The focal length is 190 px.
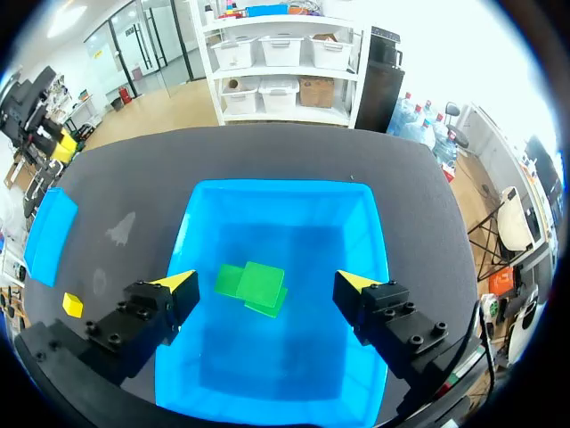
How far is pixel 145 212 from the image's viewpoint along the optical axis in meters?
0.250

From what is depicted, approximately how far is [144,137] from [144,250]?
32.5 centimetres

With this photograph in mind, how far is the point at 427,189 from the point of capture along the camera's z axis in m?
0.243

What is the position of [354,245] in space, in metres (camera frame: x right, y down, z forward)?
(0.081, 0.038, 0.177)

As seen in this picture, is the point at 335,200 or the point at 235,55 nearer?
the point at 335,200

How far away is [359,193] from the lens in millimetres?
163

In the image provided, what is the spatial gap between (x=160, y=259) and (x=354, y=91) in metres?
1.515

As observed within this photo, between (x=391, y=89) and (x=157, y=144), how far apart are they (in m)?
1.522

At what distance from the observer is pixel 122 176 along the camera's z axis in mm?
307

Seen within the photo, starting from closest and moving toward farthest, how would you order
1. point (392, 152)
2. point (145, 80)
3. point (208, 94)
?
point (392, 152) < point (208, 94) < point (145, 80)

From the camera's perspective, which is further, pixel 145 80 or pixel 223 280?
pixel 145 80

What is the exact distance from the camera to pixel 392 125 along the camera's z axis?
4.040 ft

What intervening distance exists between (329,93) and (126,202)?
1.497m

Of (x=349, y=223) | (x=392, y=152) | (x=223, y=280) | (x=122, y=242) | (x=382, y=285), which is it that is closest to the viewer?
(x=382, y=285)

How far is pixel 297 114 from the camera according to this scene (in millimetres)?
1330

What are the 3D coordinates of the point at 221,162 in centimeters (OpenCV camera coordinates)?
(-8.5, -7.4, 29.2)

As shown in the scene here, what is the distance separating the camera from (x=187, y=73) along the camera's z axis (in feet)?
7.669

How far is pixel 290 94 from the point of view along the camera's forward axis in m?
1.191

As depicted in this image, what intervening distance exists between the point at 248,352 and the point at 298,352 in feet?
0.163

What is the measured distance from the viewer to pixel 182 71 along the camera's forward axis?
2290 millimetres

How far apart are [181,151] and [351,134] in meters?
0.327

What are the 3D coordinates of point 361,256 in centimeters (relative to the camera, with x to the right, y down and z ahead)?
(8.1, 4.4, 15.7)

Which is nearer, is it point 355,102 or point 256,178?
point 256,178
